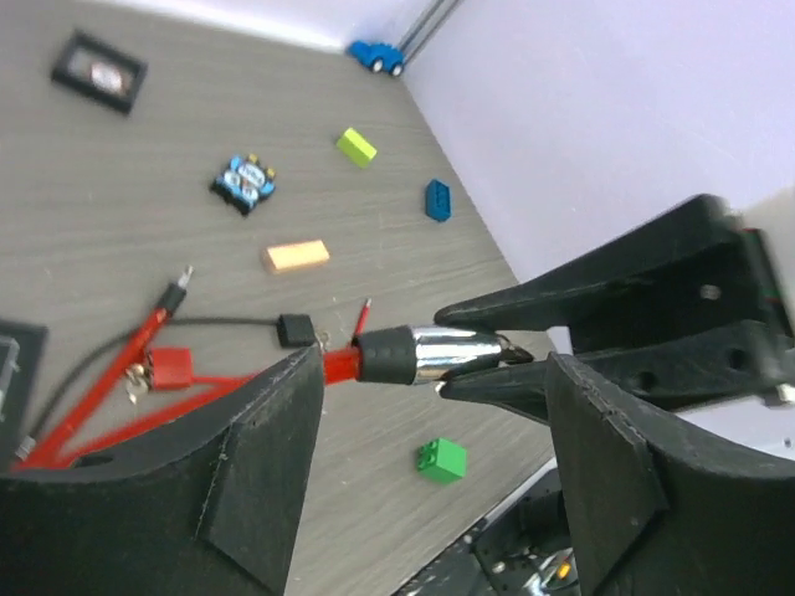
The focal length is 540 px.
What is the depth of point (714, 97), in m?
0.70
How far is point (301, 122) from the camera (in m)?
0.72
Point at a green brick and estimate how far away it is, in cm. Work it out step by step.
Position in the image: (444, 456)
Opposite edges: (417, 461), (466, 461)
Size in the image = 466 − 417 = 49 px
Actual size ≈ 5.1 cm
Distance = focal length × actual size / size in the image = 540 × 5.1 / 49 = 56.2 cm
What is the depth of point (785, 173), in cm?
66.8
